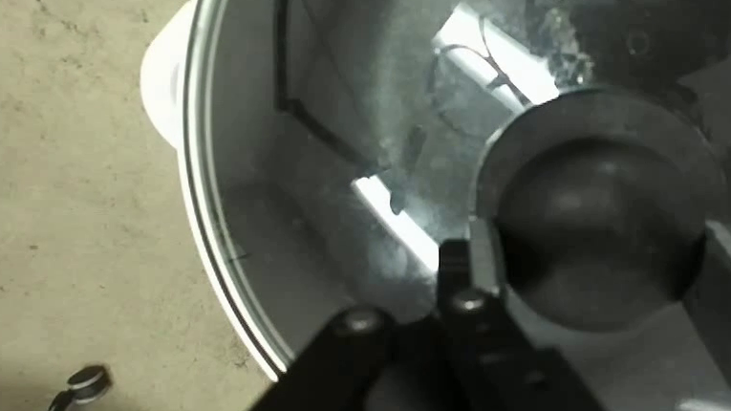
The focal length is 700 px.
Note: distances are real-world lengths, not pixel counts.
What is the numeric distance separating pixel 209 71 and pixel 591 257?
139mm

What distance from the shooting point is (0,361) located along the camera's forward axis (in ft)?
5.079

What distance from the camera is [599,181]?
5.90 inches

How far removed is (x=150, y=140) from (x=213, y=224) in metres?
1.069

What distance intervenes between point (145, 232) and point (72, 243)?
0.157 meters

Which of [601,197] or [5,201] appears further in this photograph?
[5,201]

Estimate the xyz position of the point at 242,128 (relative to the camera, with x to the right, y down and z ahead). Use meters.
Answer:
(-0.041, -0.026, 0.246)

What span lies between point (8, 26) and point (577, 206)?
1.308 metres

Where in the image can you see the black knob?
(600, 219)

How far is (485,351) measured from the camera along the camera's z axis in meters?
0.109

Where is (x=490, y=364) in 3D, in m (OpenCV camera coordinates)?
(0.018, 0.023, 0.101)

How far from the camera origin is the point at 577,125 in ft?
0.529

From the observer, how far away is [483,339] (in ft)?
0.372

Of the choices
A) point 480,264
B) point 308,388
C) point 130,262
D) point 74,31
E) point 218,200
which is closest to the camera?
point 308,388

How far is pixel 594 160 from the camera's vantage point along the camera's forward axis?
152mm

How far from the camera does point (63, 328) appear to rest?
4.840ft

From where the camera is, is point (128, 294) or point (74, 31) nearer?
point (74, 31)

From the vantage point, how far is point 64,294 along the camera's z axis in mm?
1442
